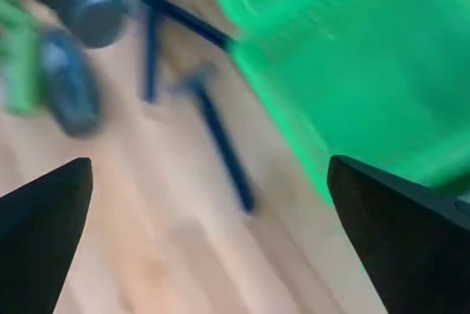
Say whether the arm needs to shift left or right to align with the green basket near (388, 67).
I'd say right.
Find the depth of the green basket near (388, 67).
The depth is 22.9 centimeters.
